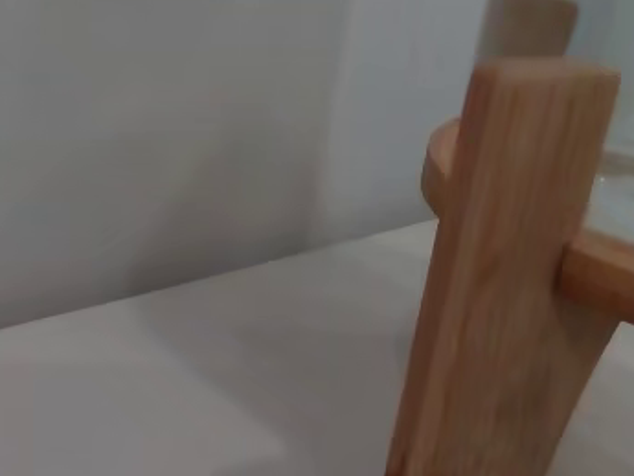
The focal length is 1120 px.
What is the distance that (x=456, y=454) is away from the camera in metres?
0.27

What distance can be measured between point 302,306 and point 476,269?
19.9cm

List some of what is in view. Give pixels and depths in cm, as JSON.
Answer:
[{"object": "wooden stand", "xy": [484, 339], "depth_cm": 26.3}]

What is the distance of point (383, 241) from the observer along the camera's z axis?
52.2 centimetres

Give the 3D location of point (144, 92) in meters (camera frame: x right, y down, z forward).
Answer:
(-0.063, -0.053, 0.405)

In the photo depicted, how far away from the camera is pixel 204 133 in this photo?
436 mm

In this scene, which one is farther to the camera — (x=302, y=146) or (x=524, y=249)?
(x=302, y=146)

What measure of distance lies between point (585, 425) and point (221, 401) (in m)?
0.13

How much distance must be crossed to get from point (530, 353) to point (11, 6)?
19.5 cm

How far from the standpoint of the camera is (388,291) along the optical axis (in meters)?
0.47

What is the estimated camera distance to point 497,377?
0.27m

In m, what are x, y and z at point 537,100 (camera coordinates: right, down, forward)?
(0.047, -0.030, 0.244)

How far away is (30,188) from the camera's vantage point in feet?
1.26

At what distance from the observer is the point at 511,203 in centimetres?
25.1

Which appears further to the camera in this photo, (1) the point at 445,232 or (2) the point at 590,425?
(2) the point at 590,425

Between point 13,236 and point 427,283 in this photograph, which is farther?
point 13,236

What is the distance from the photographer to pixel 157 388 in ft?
1.22

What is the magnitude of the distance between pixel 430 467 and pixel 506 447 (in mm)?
23
